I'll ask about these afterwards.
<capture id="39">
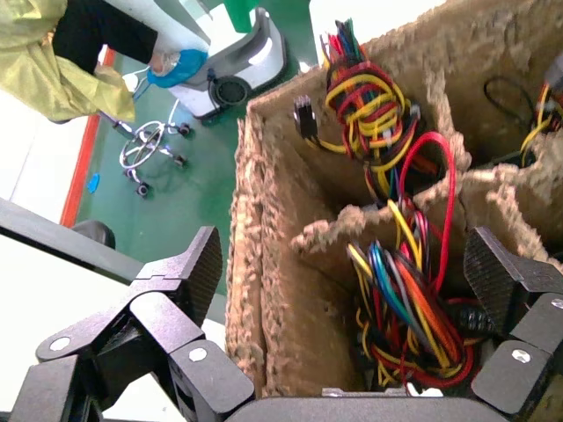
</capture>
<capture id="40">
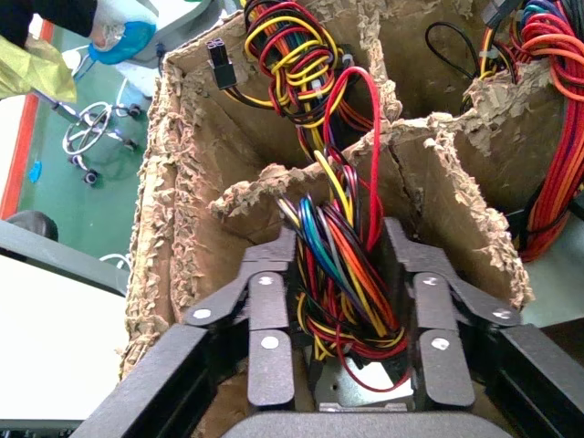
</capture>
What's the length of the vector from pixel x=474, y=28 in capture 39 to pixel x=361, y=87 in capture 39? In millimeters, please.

Just about 66 millimeters.

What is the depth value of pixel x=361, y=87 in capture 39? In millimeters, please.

Around 177 millimeters.

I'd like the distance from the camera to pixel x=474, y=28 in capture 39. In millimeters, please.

I'd estimate 180 millimeters.

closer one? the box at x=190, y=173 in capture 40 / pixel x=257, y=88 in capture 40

The box at x=190, y=173 in capture 40, I think.

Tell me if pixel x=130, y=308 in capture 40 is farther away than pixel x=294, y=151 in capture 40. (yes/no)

no

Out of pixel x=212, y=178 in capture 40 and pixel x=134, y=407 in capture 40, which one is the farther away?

Pixel x=212, y=178 in capture 40, I'd say.

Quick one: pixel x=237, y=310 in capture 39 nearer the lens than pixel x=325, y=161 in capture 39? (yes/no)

yes

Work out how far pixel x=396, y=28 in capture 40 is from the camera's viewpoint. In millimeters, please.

I'd estimate 192 millimeters.

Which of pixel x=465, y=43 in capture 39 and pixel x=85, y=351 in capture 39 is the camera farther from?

It's pixel x=465, y=43 in capture 39.

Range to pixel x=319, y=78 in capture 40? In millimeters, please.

Pixel x=319, y=78 in capture 40 sits about 162 millimeters away.

